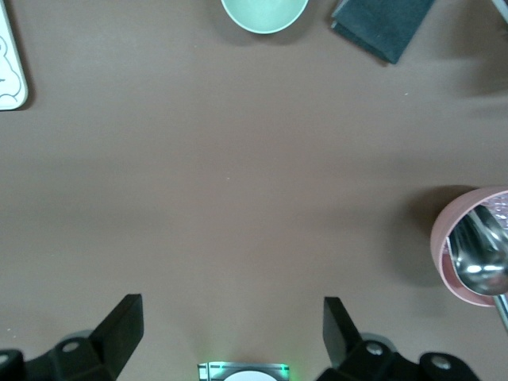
Which way is the pink bowl at pixel (464, 202) from the fingertips, left or right, and how far?
32.1 cm right
To point directly at the pink bowl at pixel (464, 202), which way does the arm need to shift in the wrist camera view, upward or downward?
up
